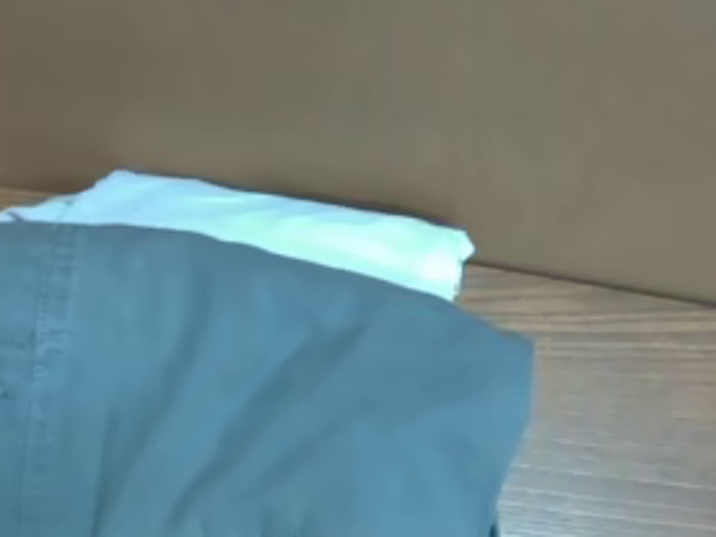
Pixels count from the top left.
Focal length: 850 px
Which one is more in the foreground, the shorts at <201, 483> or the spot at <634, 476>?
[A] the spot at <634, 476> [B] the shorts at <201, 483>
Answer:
[B] the shorts at <201, 483>
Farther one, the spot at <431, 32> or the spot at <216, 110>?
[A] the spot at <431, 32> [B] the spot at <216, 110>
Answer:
[B] the spot at <216, 110>
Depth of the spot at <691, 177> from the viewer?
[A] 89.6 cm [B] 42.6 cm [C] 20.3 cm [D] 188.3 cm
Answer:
[B] 42.6 cm
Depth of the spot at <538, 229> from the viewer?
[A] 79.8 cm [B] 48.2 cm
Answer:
[B] 48.2 cm
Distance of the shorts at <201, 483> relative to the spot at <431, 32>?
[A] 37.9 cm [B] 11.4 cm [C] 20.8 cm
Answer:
[C] 20.8 cm
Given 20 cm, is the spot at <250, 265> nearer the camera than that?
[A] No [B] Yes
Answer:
[A] No
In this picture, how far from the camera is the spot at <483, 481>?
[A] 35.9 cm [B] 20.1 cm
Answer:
[A] 35.9 cm
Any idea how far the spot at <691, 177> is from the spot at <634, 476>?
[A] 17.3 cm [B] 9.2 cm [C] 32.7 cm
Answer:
[A] 17.3 cm
